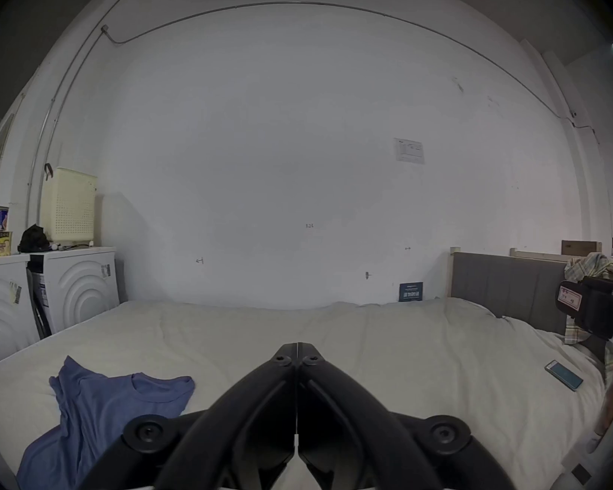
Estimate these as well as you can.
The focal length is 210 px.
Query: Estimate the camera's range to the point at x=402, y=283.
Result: The point at x=402, y=283 is at a depth of 1.230 m.
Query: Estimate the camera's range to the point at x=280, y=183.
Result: The point at x=280, y=183 is at a depth of 1.174 m.
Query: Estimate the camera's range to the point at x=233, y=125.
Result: The point at x=233, y=125 is at a depth of 1.146 m.
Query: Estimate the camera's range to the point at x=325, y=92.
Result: The point at x=325, y=92 is at a depth of 1.179 m.
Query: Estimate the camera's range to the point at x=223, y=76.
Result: The point at x=223, y=76 is at a depth of 1.128 m.
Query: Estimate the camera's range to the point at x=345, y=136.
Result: The point at x=345, y=136 is at a depth of 1.193 m.
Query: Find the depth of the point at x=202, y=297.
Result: From the lens, the point at x=202, y=297 is about 1.150 m away.
